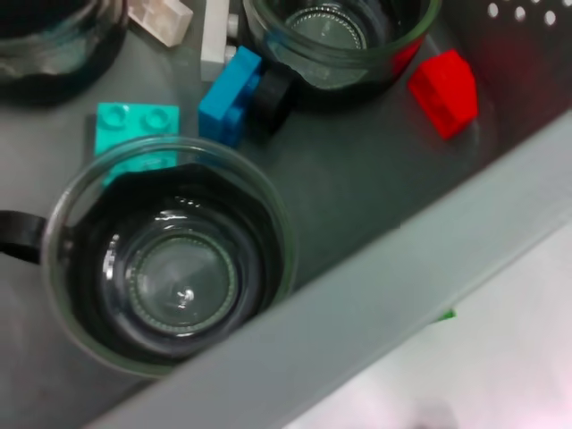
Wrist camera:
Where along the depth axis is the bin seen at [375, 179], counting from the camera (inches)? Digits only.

9

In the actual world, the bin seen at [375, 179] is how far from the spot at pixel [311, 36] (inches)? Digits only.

3

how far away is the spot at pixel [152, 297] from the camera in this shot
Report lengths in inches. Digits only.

8

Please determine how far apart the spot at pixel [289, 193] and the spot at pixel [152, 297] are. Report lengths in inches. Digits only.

3

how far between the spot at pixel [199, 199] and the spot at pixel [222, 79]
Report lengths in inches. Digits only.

2

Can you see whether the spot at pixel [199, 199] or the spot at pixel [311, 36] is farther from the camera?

spot at pixel [311, 36]

